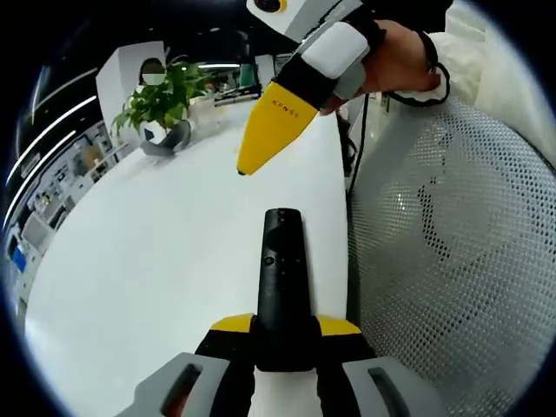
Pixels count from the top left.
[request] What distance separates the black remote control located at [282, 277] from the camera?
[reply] 124 millimeters.
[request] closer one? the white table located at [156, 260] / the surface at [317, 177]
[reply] The white table located at [156, 260] is closer.
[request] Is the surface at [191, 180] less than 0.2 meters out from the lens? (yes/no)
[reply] No.
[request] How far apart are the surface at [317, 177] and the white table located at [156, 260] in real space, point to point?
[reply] Somewhere around 251 millimeters.
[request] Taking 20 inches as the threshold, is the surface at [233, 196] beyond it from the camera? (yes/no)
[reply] No.
